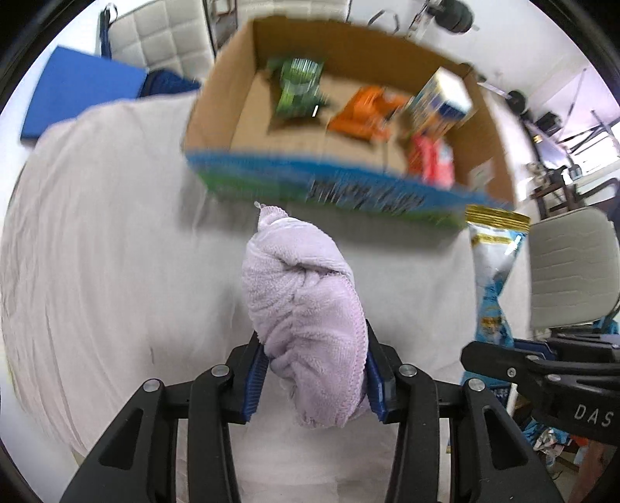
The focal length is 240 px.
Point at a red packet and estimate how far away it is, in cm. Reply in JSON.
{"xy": [430, 159], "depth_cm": 25.6}
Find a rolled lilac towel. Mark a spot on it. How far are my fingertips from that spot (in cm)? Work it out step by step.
Where the fingertips would meet: at (312, 324), depth ≈ 13.1 cm
Rolled lilac towel: at (304, 310), depth ≈ 8.4 cm
Ahead = object depth - fingertip depth = 8.4 - 13.1 = -4.7 cm
Right of the fingertips ≈ -0.3 cm
Down from the fingertips ≈ -1.8 cm
Distance = √(ahead² + right² + down²) = √((-4.7)² + (-0.3)² + (-1.8)²) = 5.0 cm
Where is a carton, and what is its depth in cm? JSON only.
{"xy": [442, 101], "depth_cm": 20.6}
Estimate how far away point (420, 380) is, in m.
0.069
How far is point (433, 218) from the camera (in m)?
0.265
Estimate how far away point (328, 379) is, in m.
0.078
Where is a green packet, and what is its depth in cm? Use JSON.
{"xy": [298, 89], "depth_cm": 23.9}
